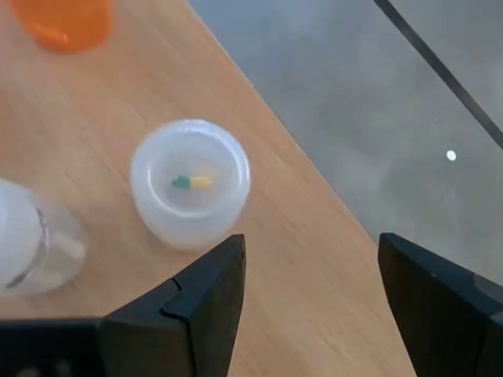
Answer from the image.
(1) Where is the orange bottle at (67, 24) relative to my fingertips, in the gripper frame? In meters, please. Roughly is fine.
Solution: Left 0.10 m, up 0.07 m and forward 0.05 m.
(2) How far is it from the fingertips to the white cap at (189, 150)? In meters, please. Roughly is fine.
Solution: Around 0.06 m.
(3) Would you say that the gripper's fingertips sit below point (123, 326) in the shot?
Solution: No.
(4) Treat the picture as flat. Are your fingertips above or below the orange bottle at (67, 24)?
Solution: Below.
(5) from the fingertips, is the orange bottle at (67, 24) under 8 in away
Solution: Yes.
